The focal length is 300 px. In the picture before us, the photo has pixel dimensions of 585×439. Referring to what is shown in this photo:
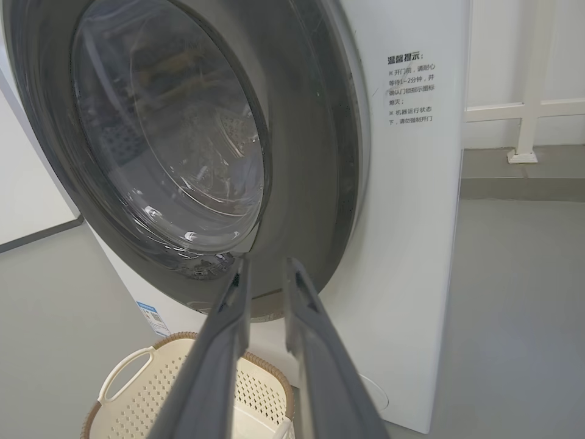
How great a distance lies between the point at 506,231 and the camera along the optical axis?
0.836m

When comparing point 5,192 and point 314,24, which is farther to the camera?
point 5,192

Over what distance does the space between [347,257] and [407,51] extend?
17.7 cm

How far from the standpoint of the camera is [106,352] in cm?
66.6

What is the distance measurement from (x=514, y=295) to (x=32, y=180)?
177.1 centimetres

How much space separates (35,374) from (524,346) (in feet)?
3.348

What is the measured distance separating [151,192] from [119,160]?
0.063 m

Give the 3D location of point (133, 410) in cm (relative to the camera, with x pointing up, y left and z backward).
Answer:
(-30.9, 25.5, -45.3)

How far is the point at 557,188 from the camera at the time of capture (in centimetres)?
87.9

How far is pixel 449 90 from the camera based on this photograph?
19.7cm

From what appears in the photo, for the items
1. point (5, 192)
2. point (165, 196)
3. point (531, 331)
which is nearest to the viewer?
point (165, 196)

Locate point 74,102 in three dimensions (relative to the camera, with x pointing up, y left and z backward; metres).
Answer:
(0.152, 0.282, -0.353)

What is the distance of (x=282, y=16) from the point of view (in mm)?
176

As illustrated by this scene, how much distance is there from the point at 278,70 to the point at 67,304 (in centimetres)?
101.4

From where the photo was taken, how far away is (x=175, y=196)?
0.422 meters

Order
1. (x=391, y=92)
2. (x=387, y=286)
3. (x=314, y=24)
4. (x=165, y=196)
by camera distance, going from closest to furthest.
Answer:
(x=314, y=24) < (x=391, y=92) < (x=387, y=286) < (x=165, y=196)

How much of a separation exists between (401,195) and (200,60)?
0.757ft

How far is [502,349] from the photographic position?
0.547m

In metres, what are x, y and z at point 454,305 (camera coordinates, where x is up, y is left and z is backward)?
(-0.172, -0.323, -0.640)

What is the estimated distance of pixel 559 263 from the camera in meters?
0.709

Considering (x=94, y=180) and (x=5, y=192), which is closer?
(x=94, y=180)

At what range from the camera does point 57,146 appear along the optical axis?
37.9cm

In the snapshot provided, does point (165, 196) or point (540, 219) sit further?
point (540, 219)
